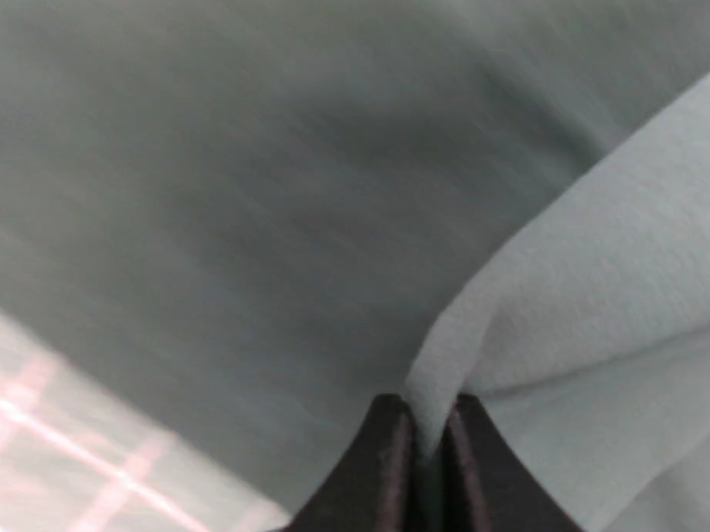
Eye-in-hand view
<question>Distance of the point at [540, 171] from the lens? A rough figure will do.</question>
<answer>19 centimeters</answer>
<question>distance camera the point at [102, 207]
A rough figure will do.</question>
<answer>20 centimeters</answer>
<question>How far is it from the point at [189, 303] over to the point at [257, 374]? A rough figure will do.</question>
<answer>3 centimeters</answer>
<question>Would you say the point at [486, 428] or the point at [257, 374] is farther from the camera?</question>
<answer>the point at [257, 374]</answer>
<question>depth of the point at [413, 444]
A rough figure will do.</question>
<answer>11 centimeters</answer>
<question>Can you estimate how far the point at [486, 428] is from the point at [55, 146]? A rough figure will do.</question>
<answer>14 centimeters</answer>
